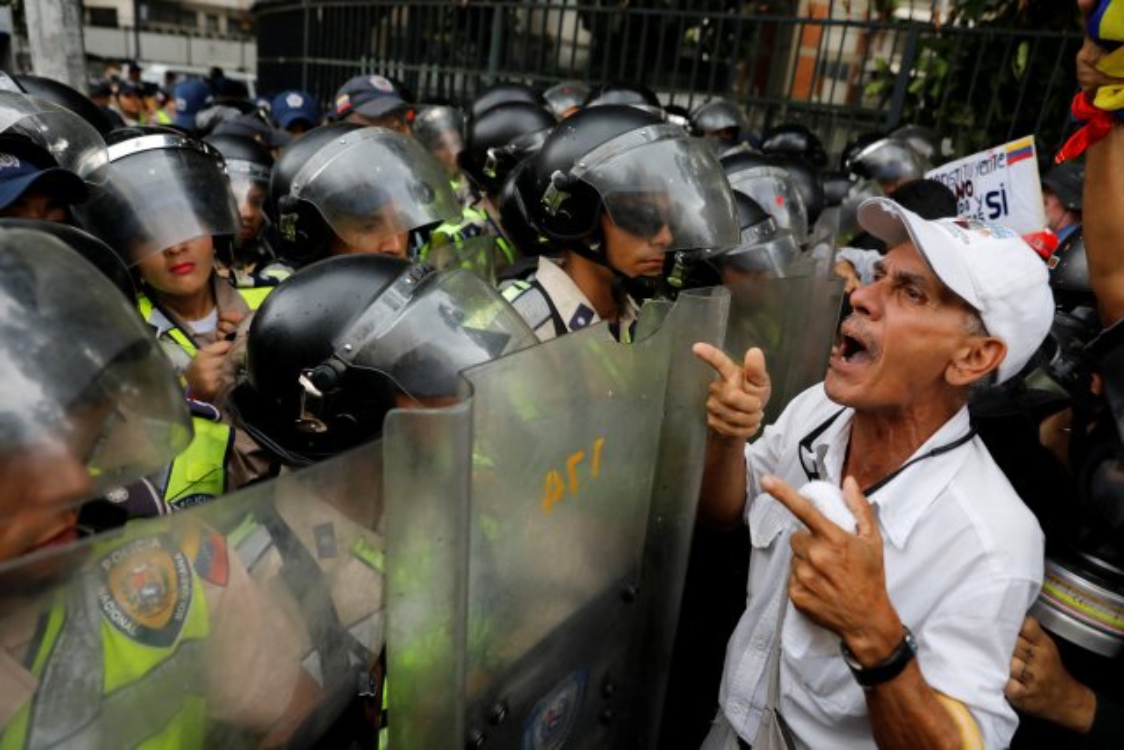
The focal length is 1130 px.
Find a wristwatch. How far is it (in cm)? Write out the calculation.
Location: (884, 664)
Endpoints: (852, 673), (915, 649)
Apparent size = sqrt((915 - 852)**2 + (673 - 649)**2) = 67 px
Real size ~ 6.4 cm
Distance from the camera = focal length * real size / apparent size = 1130 * 6.4 / 67 = 107.9 cm
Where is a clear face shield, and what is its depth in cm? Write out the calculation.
Location: (432, 331)
Endpoints: (336, 350), (522, 318)
Apparent size = sqrt((522 - 336)**2 + (350 - 318)**2) = 189 px
Real size ~ 19.7 cm
Distance from the camera = focal length * real size / apparent size = 1130 * 19.7 / 189 = 117.8 cm
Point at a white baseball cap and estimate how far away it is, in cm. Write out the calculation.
Location: (977, 273)
Endpoints: (870, 199), (1049, 331)
Apparent size = sqrt((1049 - 870)**2 + (331 - 199)**2) = 222 px
Real size ~ 23.5 cm
Distance from the camera = focal length * real size / apparent size = 1130 * 23.5 / 222 = 119.6 cm
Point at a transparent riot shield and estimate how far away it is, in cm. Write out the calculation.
Location: (785, 329)
Endpoints: (775, 418), (792, 276)
Apparent size = sqrt((792 - 775)**2 + (418 - 276)**2) = 143 px
Real size ~ 20.8 cm
Distance from the camera = focal length * real size / apparent size = 1130 * 20.8 / 143 = 164.4 cm
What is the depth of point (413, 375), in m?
1.152
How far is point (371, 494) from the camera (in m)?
0.911
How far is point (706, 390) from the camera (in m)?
1.279
